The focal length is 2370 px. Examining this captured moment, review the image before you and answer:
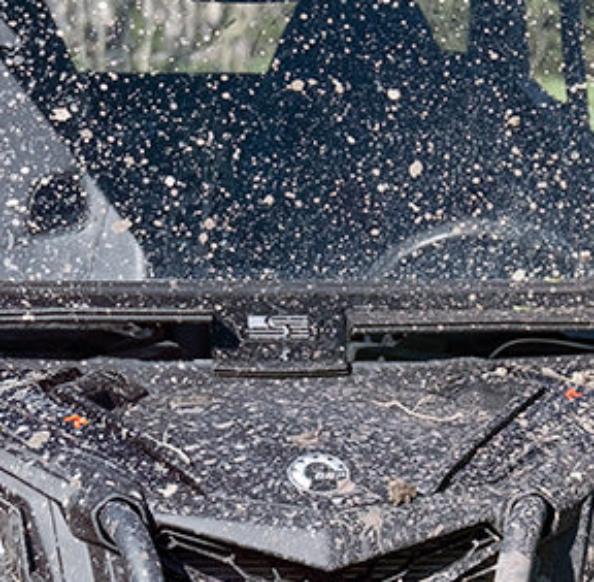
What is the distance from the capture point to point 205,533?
3.39 m

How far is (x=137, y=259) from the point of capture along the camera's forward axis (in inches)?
164

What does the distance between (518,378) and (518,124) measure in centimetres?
62

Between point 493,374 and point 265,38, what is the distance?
86cm

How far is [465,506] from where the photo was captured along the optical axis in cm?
346

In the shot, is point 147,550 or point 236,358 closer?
point 147,550

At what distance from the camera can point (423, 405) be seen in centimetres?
384

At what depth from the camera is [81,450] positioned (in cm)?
355

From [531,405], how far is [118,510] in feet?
2.58

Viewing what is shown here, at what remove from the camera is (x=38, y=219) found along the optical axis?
14.0 feet

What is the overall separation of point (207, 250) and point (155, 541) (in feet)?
2.89

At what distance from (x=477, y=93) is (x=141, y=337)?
83 cm

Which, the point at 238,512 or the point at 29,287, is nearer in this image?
the point at 238,512

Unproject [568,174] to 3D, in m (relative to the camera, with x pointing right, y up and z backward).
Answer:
(0.50, 0.21, -4.36)

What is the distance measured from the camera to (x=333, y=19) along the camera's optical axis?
14.7ft

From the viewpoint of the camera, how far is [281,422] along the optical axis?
3696 mm

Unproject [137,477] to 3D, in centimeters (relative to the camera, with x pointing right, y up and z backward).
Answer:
(-23, -27, -349)

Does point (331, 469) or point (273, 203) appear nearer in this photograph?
point (331, 469)

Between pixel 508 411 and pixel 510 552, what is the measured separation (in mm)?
413

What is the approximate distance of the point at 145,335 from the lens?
4.10 meters

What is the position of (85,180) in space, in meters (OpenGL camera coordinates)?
(-0.38, 0.20, -4.29)
